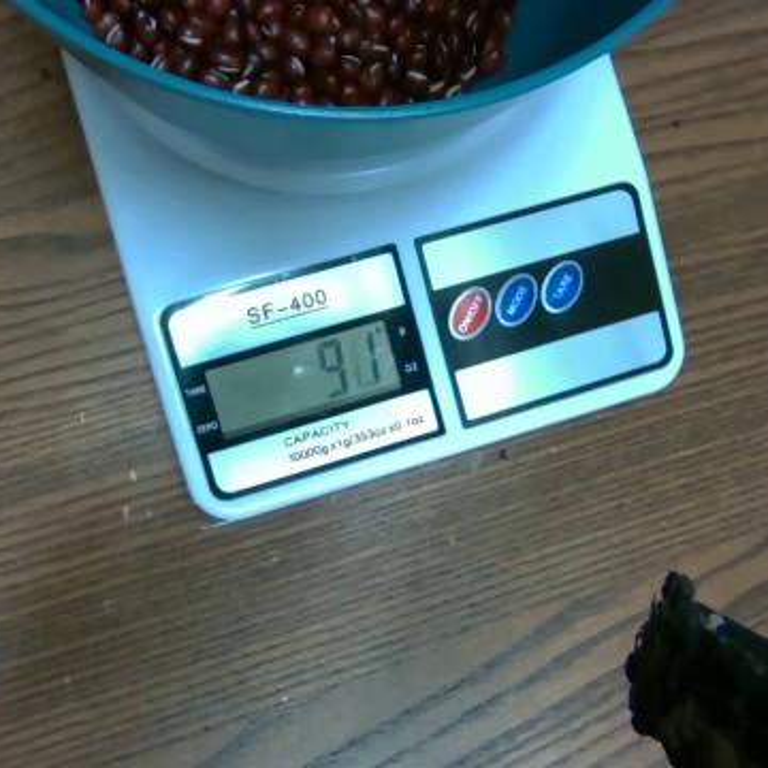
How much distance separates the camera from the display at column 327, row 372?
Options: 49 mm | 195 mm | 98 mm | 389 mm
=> 195 mm
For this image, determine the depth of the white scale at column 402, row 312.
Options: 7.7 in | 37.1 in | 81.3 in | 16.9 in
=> 7.7 in
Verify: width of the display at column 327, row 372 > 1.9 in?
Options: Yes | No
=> No
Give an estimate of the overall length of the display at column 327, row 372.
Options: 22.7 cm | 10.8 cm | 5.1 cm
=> 5.1 cm
